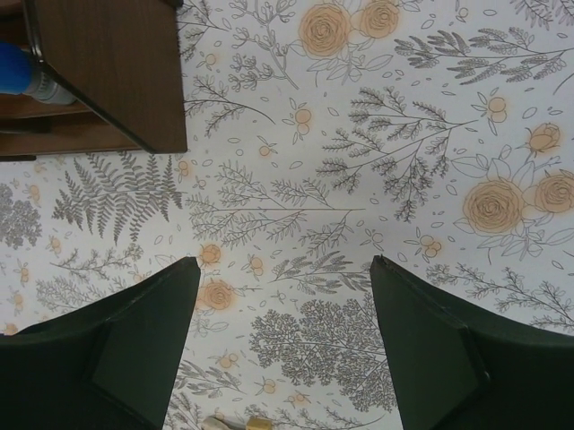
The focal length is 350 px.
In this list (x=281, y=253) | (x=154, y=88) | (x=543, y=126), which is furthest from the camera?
(x=281, y=253)

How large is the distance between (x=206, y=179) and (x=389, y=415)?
0.26 meters

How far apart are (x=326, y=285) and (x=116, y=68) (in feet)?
0.73

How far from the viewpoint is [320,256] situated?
0.967ft

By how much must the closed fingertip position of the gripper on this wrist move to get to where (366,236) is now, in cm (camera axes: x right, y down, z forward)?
(6.4, -0.5, 13.2)

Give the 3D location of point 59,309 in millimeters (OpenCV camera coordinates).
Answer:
(-251, 100, 384)

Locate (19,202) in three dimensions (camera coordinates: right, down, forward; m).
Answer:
(-0.290, -0.018, 0.377)

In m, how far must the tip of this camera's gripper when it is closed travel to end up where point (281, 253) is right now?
0.15

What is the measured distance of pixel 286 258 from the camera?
11.93 inches

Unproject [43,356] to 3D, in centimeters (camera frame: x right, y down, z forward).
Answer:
(-3.9, 2.2, 5.6)

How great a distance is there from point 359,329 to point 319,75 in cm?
20.8

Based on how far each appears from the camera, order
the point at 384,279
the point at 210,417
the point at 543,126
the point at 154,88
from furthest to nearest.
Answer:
the point at 210,417
the point at 154,88
the point at 543,126
the point at 384,279

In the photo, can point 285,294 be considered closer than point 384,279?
No

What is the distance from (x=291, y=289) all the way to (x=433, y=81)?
198mm

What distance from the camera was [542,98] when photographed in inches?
9.27

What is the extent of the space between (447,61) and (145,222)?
0.29 meters

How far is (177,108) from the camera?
29.7cm

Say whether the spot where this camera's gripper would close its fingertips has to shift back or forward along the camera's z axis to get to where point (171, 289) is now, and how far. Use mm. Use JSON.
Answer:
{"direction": "back", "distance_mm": 34}

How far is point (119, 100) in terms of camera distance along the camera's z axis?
0.760 ft

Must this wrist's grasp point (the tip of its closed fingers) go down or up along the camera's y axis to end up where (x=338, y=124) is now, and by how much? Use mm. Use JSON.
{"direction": "up", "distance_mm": 92}

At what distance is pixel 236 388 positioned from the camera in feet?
1.10

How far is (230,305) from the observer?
1.065ft

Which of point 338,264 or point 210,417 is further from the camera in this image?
point 210,417

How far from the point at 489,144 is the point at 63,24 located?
0.28 metres

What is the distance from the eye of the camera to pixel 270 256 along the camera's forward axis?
30.7 centimetres

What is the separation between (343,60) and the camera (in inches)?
10.49

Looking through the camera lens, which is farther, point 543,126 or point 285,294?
point 285,294
